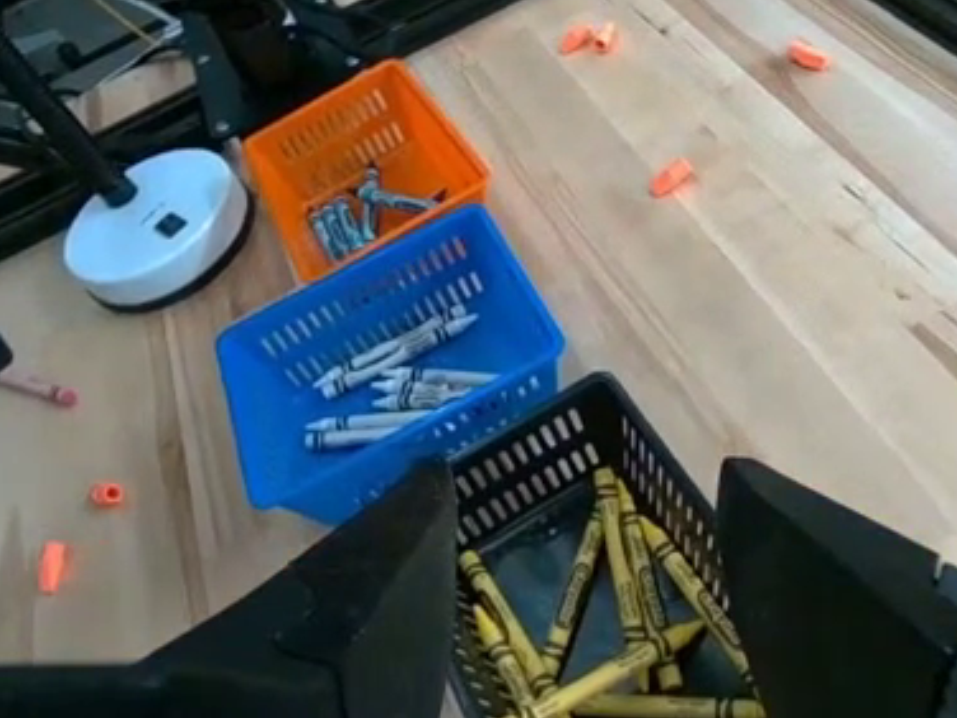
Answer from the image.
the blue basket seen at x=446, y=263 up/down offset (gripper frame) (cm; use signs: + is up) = -5.5
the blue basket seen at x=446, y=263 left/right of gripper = left
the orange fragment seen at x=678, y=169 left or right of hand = right
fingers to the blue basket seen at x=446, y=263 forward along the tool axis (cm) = 33.0
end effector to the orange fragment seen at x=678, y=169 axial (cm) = 38.8
